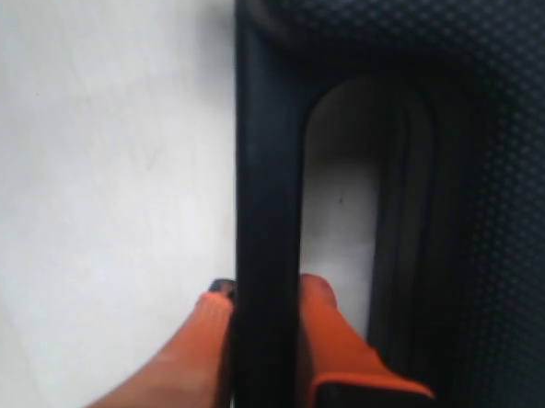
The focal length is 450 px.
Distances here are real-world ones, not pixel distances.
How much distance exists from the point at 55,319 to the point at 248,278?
0.345ft

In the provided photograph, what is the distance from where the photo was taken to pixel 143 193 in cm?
15.1

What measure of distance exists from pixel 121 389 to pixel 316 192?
0.302 ft

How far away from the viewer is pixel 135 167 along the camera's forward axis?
149 mm

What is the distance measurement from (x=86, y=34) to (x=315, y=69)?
8.5 cm

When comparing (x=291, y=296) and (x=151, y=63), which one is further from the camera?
(x=151, y=63)

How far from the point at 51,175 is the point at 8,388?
0.088 m

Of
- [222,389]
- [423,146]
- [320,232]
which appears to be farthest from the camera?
[320,232]

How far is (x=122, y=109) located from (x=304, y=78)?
3.06 inches

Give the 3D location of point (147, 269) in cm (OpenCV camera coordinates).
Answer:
(-4.4, 2.3, 15.9)

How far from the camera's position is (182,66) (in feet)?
0.455

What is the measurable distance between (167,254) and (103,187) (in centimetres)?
3.1

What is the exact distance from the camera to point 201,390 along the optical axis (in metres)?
0.070

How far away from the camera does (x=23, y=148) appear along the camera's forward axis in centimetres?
14.8

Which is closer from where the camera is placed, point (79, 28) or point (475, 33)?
point (475, 33)

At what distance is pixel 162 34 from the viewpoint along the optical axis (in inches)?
5.36

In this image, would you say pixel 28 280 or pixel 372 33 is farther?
pixel 28 280

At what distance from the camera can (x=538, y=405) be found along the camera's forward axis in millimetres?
114

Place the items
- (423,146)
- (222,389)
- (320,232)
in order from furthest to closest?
(320,232), (423,146), (222,389)

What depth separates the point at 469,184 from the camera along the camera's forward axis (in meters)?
0.099

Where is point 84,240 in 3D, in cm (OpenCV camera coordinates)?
(-6.5, 1.2, 15.7)

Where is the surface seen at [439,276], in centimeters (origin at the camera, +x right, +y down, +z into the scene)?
(4.0, 1.7, 11.0)

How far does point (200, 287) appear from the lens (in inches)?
6.32
